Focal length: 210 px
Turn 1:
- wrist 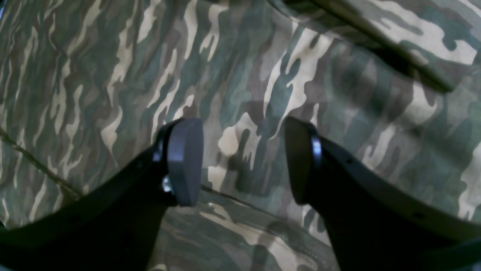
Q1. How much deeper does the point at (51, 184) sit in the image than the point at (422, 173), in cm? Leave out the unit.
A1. 9.1

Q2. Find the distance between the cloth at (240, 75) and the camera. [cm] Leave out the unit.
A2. 17.5

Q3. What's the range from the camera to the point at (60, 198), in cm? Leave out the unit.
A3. 22.6

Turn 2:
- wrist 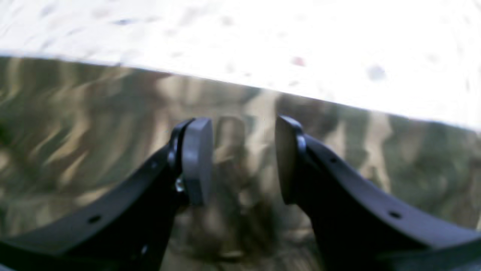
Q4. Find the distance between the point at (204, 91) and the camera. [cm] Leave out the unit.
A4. 17.9

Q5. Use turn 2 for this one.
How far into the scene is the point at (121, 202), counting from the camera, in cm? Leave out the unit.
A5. 6.1

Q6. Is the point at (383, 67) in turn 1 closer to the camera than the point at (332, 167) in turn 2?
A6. no

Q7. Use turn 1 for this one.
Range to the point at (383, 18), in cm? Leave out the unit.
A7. 13.3

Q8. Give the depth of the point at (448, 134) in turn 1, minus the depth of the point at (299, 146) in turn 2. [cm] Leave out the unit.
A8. 4.9

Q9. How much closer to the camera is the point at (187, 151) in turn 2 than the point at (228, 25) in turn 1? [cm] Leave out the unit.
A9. 9.3

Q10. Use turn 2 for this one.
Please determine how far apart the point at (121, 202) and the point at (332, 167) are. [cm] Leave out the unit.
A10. 6.9

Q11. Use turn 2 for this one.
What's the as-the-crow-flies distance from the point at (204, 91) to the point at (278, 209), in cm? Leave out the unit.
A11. 11.4

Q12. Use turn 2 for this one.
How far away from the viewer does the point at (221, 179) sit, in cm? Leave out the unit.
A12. 16.3

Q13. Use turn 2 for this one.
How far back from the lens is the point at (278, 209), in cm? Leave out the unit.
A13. 15.5

